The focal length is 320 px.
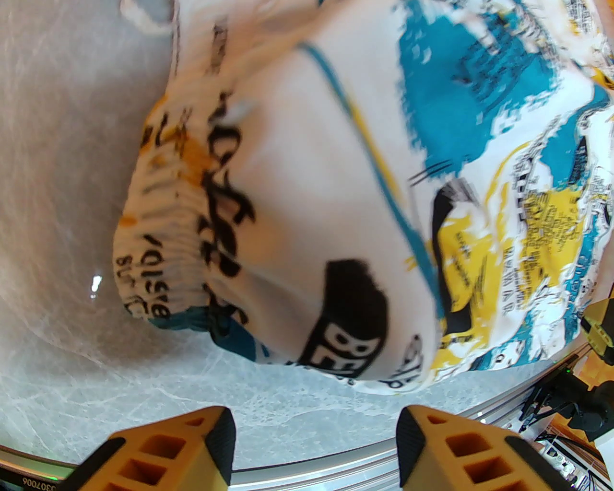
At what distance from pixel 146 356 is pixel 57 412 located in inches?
2.44

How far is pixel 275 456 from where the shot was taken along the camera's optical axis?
15.3cm

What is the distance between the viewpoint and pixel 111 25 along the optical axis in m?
0.061

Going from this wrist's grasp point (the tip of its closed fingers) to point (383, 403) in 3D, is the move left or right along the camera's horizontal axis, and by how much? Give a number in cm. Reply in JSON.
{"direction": "right", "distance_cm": 5.1}

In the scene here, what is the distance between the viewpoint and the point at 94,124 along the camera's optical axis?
0.237 ft

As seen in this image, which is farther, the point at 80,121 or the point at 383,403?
the point at 383,403

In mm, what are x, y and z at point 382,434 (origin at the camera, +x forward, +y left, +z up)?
(186, -51, -120)

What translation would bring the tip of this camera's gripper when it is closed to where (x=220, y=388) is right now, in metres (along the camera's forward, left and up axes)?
(0.030, 0.030, -0.010)

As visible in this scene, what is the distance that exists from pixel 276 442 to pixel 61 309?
0.407ft

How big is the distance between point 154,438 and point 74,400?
0.224ft

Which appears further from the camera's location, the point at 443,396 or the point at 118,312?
the point at 443,396

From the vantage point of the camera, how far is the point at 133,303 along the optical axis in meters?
0.078

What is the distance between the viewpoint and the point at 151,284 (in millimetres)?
76

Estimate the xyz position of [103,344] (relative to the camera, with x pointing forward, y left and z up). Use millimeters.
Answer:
(95, 73, -32)

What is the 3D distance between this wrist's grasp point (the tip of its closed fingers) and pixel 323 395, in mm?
62

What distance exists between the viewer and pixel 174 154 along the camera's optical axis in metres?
0.067

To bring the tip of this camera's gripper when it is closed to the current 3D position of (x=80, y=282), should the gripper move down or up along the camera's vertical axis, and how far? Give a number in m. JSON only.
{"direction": "up", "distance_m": 0.037}

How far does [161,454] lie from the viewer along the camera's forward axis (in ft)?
0.217

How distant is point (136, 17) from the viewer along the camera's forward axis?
64 mm

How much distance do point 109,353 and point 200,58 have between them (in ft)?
0.342

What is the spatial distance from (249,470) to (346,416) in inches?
2.57

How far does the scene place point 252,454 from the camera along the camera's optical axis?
145mm

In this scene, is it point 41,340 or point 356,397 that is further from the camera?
point 356,397

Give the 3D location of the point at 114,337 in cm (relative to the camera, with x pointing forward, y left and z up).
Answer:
(9.7, 6.8, -2.9)

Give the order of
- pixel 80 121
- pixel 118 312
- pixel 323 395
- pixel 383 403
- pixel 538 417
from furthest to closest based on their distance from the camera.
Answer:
pixel 538 417
pixel 383 403
pixel 323 395
pixel 118 312
pixel 80 121

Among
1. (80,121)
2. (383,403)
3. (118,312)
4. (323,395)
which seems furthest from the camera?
(383,403)

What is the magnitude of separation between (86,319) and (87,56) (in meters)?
0.087
